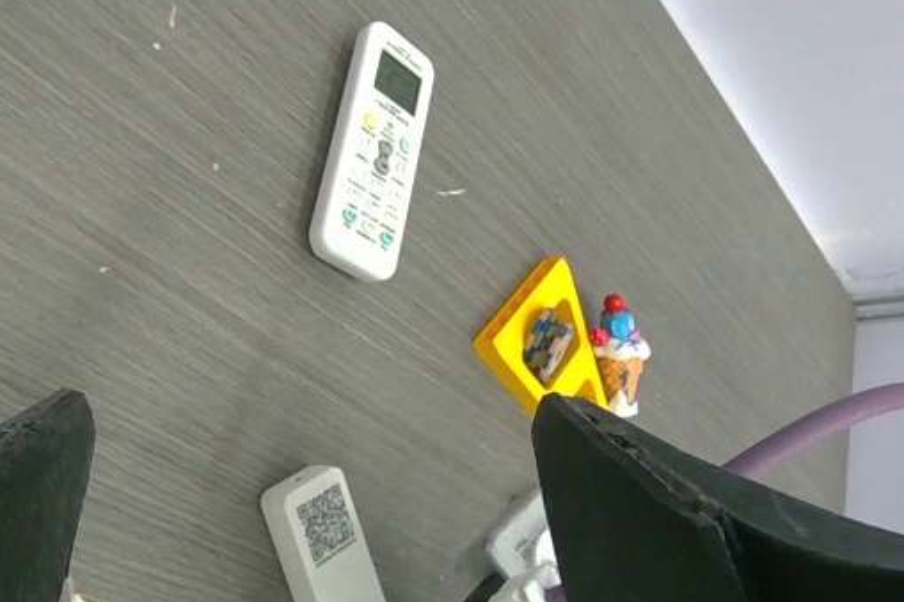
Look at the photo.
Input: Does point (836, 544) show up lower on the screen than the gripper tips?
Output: yes
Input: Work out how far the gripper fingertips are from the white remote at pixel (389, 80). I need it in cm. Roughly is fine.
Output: 28cm
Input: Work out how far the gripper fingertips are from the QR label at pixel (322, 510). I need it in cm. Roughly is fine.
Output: 19cm
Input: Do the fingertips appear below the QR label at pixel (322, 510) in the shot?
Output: no
